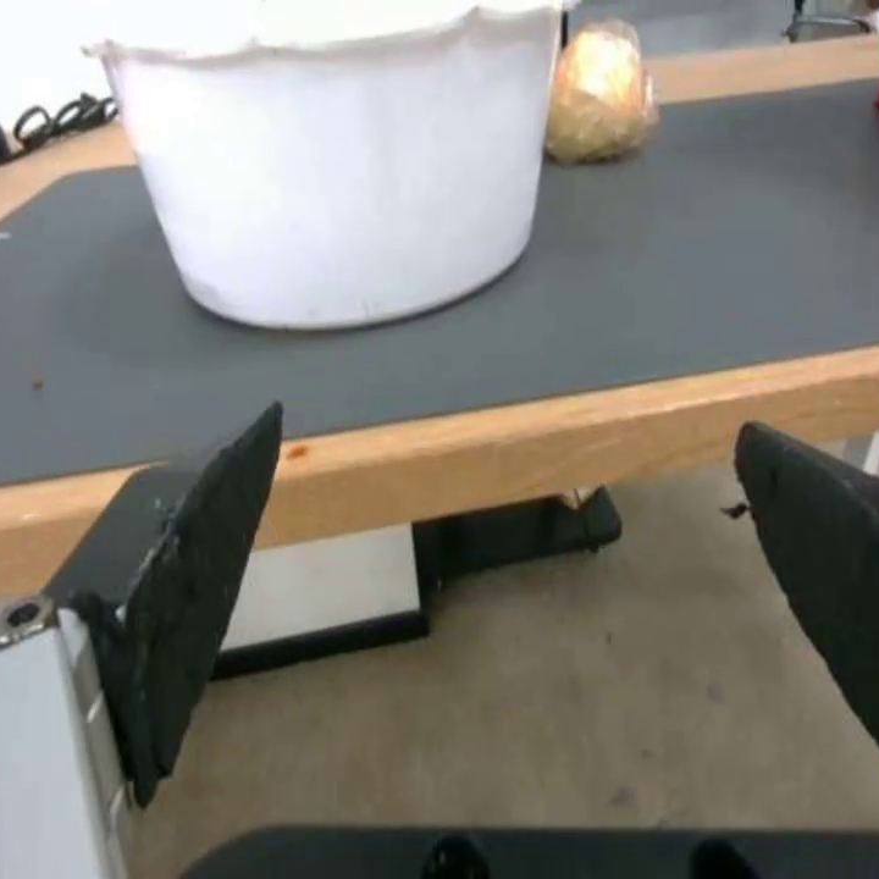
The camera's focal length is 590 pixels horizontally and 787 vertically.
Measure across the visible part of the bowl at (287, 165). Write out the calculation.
Real span ≈ 18.1 cm
Opposite edges: (139, 165), (541, 165)
Span in the image = 541 - 139 = 402 px
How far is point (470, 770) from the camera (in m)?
0.958
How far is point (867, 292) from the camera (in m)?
0.262
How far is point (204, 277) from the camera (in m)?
0.270
